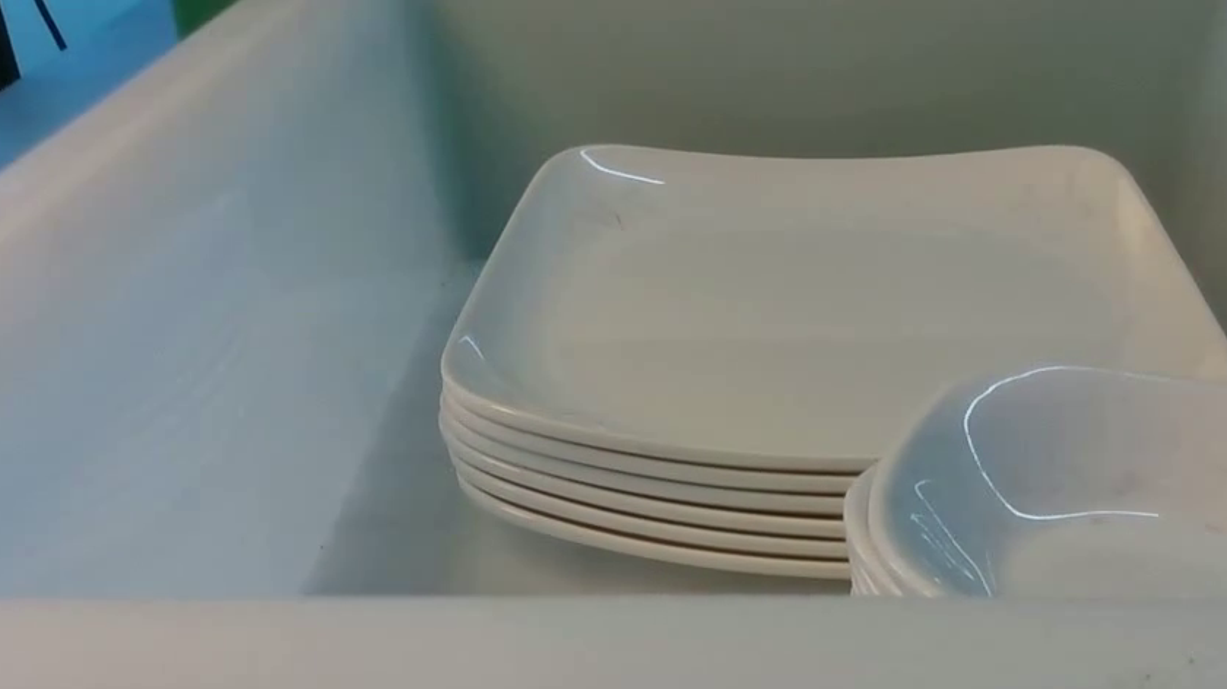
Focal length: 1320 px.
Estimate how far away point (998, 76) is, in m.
0.55
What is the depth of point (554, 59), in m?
0.54
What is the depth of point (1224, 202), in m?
0.53
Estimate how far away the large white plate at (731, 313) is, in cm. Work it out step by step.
Actual span ≈ 23.9 cm
Edge pixels: (466, 307), (1208, 310)
Apparent span = √((1208 - 466)² + (310 - 307)²) = 742 px
Distance from the camera = focal length × actual span / apparent span = 1320 × 23.9 / 742 = 42.5 cm
